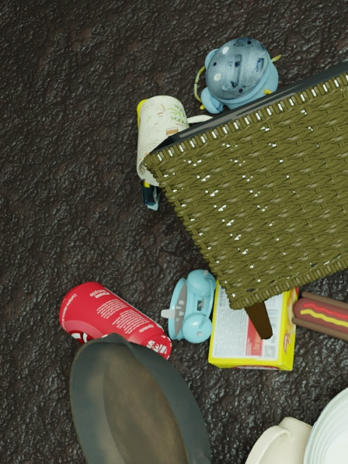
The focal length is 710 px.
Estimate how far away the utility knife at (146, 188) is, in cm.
97.7
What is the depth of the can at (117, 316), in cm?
88.7
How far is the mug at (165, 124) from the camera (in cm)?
93.8
